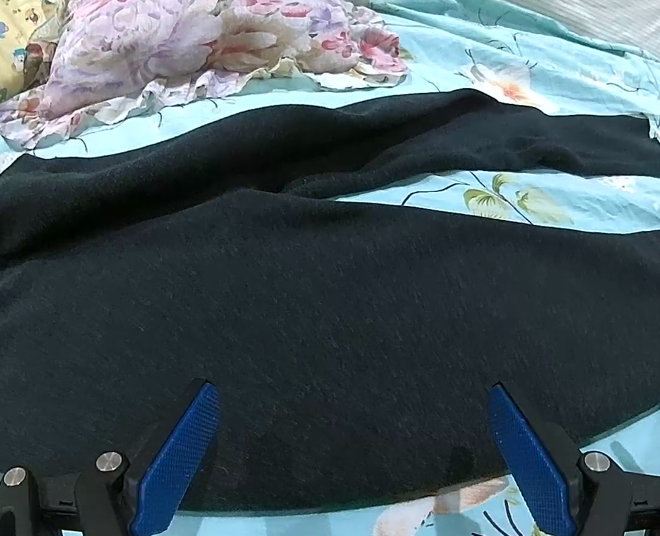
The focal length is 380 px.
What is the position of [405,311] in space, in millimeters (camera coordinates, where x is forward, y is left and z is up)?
(174, -35, -20)

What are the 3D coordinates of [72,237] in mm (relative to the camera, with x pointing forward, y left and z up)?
(205, 169, 21)

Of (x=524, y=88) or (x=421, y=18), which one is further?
(x=421, y=18)

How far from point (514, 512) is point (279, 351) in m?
0.12

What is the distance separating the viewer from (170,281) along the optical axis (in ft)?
0.61

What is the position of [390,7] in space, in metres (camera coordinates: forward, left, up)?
(0.429, -0.077, 0.364)

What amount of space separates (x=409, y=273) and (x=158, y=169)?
162mm

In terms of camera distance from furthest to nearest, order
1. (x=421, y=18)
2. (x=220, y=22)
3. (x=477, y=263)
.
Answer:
(x=421, y=18) → (x=220, y=22) → (x=477, y=263)

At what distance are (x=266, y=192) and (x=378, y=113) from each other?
0.11 metres

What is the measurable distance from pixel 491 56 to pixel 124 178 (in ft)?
1.40

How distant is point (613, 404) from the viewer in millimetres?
139

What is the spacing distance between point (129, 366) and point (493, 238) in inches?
8.14

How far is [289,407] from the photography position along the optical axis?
145mm

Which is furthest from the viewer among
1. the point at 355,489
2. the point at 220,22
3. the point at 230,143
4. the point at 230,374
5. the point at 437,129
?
the point at 220,22

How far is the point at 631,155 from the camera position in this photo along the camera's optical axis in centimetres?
28.3

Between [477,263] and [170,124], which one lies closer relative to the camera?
[477,263]

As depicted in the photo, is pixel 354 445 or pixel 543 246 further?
pixel 543 246

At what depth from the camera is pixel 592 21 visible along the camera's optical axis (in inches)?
17.77

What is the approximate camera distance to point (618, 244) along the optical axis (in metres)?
0.20

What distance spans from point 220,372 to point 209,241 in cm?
7.9

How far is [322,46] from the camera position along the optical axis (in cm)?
36.7

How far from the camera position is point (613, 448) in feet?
0.42

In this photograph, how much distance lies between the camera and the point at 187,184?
22.0 cm
